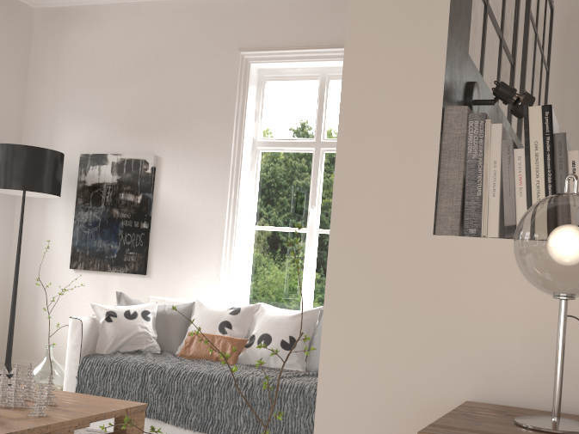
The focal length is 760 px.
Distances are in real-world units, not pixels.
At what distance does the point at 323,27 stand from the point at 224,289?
6.52 feet

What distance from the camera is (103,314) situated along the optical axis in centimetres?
471

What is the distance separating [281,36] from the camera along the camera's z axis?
5.56m

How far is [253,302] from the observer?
565 cm

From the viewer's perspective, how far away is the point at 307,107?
5645 millimetres

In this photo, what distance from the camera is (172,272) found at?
5713 mm

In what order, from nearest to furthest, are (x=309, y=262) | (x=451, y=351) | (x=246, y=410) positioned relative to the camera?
(x=451, y=351) → (x=246, y=410) → (x=309, y=262)

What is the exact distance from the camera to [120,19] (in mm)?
6146

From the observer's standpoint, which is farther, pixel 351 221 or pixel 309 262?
pixel 309 262

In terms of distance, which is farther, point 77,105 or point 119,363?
point 77,105

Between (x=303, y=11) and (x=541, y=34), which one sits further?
(x=303, y=11)

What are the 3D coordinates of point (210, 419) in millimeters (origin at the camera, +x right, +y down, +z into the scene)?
(-430, 1105, 4138)

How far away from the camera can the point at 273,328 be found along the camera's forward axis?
14.8ft

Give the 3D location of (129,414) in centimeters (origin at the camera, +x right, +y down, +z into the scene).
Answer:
(-76, 94, 363)

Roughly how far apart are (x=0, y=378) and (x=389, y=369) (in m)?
2.55

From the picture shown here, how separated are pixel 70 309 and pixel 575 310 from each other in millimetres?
5165

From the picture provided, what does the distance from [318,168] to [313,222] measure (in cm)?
39

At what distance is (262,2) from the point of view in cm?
565

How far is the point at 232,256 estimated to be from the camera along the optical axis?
18.2 feet

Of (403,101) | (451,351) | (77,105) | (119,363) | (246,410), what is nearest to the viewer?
(451,351)

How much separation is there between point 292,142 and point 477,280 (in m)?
4.17

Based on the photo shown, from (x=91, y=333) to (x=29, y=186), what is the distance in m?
1.38

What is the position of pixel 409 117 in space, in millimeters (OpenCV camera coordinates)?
(256, -211, 1616)
